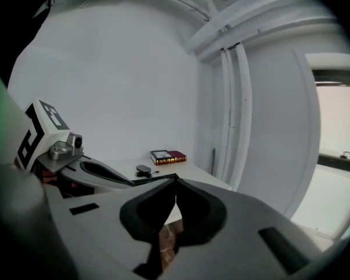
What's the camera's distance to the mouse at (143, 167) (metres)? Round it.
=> I'd estimate 0.55 m.
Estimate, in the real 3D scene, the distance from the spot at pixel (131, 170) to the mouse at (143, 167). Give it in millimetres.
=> Best guess: 83 mm.
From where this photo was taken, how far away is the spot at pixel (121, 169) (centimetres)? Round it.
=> 52 cm.
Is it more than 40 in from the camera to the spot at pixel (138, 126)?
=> no
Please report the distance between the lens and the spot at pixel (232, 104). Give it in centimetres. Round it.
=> Roughly 66 cm.
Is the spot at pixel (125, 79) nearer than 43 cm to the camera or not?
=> no
